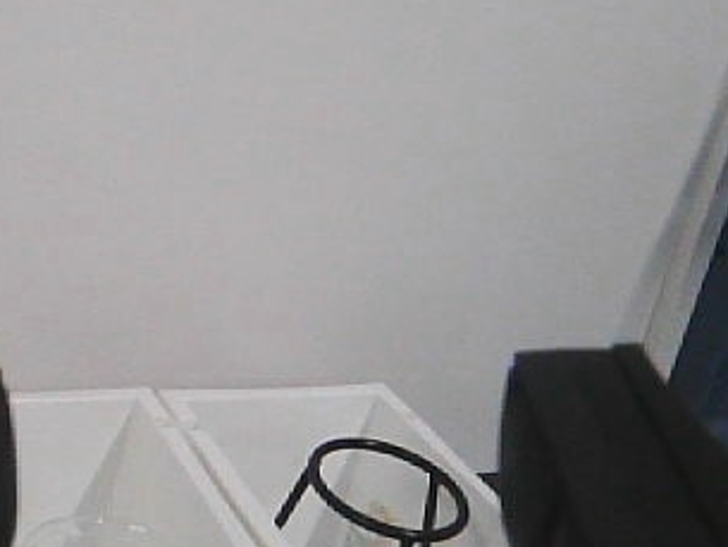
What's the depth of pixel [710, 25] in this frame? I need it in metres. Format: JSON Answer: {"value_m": 0.828}
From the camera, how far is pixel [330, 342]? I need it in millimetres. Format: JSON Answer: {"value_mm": 773}
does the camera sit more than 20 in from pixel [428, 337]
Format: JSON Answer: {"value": true}
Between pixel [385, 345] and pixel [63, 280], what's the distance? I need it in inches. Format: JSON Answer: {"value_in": 9.4}
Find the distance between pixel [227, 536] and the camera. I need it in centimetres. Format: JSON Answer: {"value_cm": 53.1}
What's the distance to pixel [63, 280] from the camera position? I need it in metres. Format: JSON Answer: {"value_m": 0.649}
